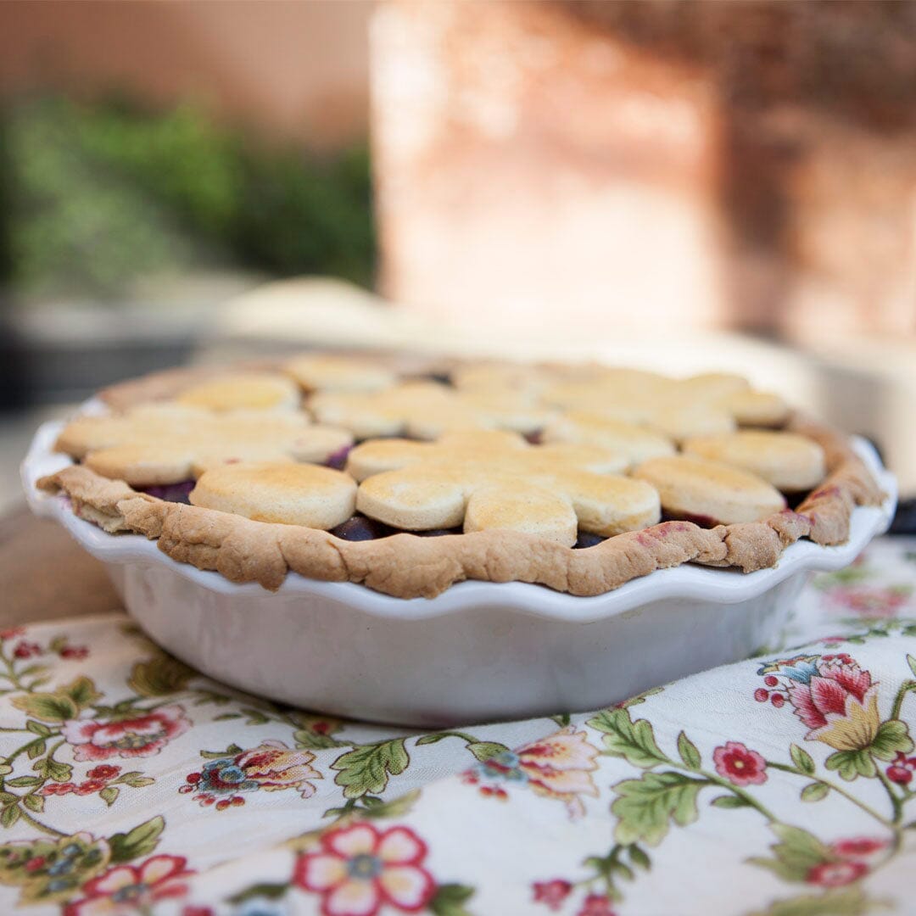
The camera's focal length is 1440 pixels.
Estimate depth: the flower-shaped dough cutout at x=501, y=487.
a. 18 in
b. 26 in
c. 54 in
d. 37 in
a
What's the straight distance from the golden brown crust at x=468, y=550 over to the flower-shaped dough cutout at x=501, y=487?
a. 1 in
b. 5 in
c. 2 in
c
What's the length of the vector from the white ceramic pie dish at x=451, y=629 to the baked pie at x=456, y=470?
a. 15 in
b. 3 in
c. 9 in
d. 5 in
b
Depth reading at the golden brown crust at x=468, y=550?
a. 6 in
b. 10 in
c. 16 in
c
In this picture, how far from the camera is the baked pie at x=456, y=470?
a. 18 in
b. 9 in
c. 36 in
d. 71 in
a
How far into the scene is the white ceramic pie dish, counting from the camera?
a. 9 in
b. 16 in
b
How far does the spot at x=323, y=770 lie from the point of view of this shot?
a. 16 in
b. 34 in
a
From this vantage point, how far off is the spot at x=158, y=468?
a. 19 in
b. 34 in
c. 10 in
a
